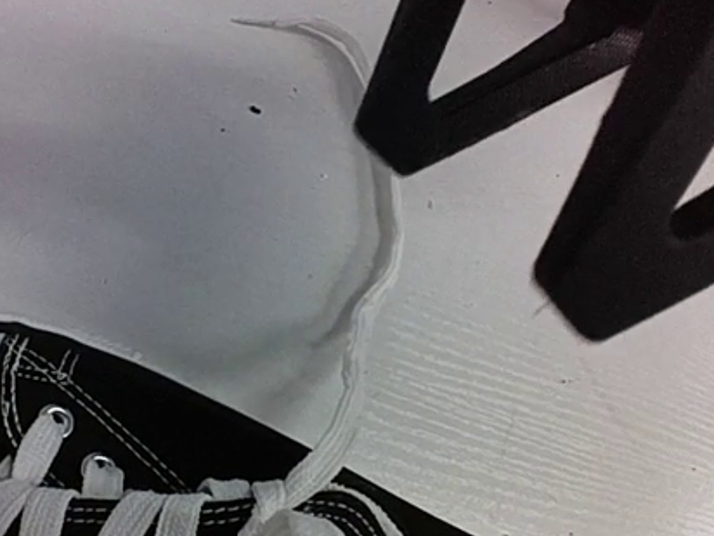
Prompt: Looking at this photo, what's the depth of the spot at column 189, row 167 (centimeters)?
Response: 21.9cm.

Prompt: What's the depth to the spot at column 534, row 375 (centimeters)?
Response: 22.3cm.

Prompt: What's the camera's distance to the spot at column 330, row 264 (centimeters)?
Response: 21.7cm.

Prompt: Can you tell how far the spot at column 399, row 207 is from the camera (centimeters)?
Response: 24.0cm.

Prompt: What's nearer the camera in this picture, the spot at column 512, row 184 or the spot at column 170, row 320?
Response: The spot at column 170, row 320.

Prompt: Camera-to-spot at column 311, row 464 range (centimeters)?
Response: 12.7cm.

